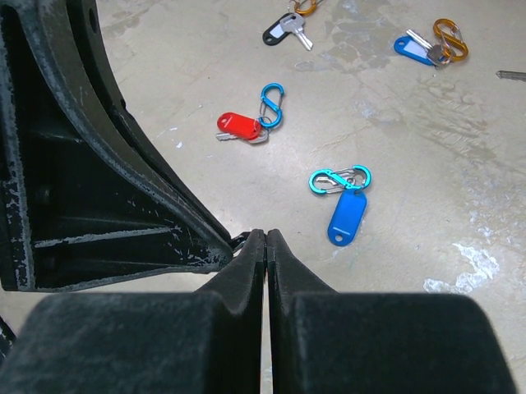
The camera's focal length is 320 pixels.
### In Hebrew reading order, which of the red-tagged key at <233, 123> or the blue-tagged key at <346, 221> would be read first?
the blue-tagged key

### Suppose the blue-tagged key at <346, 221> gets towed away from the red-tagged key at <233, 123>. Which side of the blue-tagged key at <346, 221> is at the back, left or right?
left

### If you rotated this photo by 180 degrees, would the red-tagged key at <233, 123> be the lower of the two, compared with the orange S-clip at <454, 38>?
no

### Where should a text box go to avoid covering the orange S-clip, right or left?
left

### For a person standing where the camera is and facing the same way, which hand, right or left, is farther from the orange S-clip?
left

